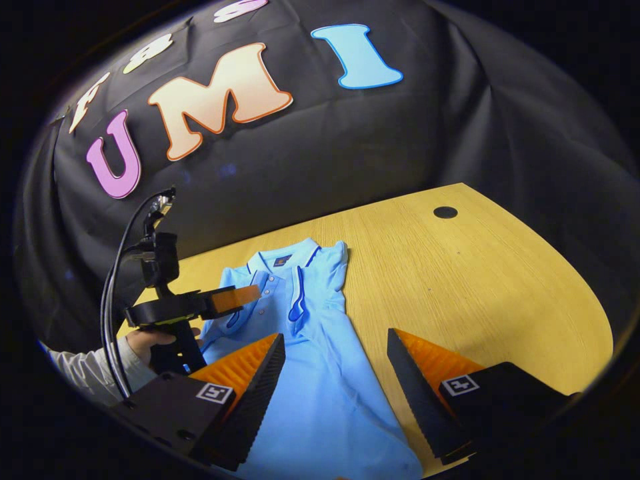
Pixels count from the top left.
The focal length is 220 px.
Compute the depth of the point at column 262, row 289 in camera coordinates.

14.7in.

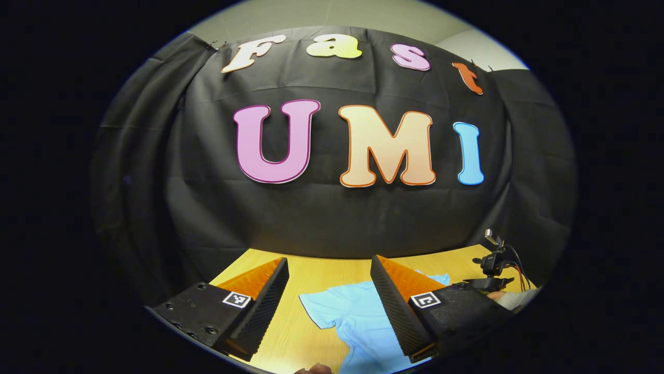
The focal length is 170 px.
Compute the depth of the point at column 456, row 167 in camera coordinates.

18.8in.

